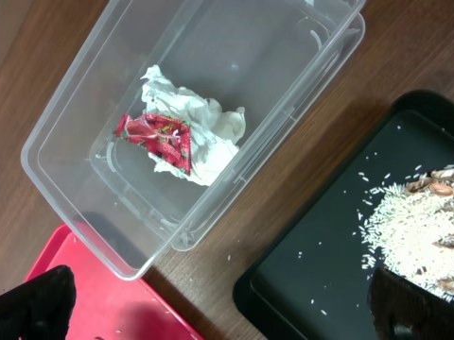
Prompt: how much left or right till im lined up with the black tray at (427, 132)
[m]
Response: The side offset from the fingertips to the black tray works out to 0.192 m right.

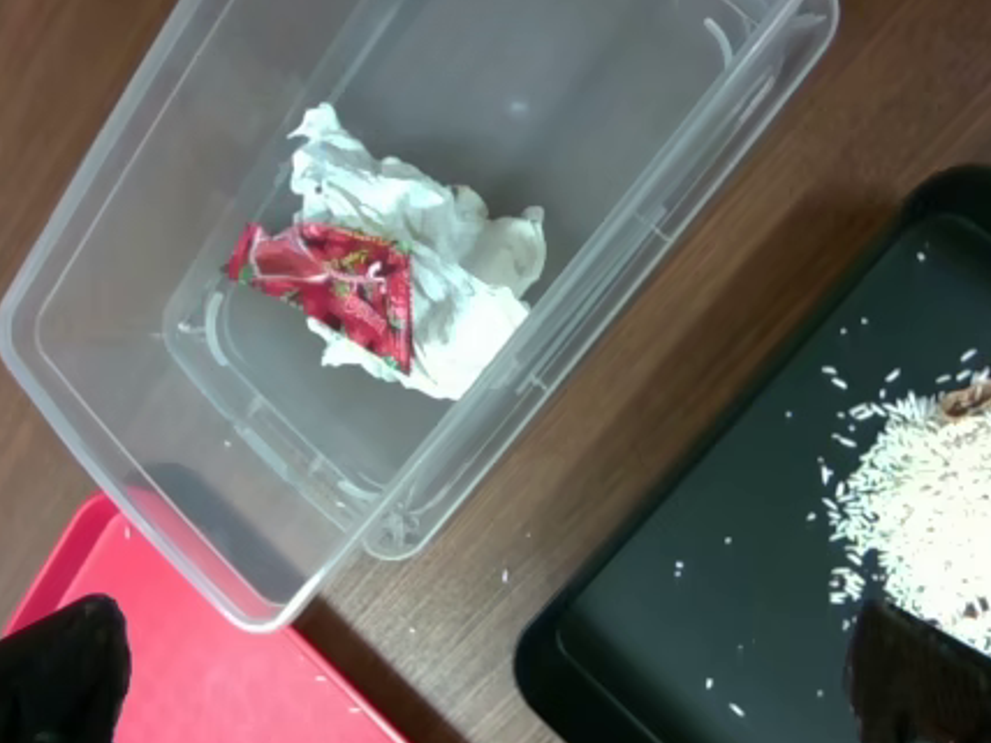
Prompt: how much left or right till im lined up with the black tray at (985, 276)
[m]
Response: The side offset from the fingertips to the black tray works out to 0.191 m right.

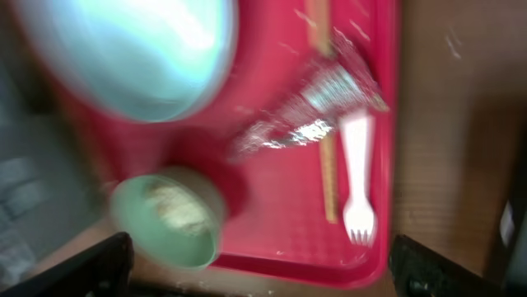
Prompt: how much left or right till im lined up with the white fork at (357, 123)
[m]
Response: The side offset from the fingertips to the white fork works out to 0.077 m right.

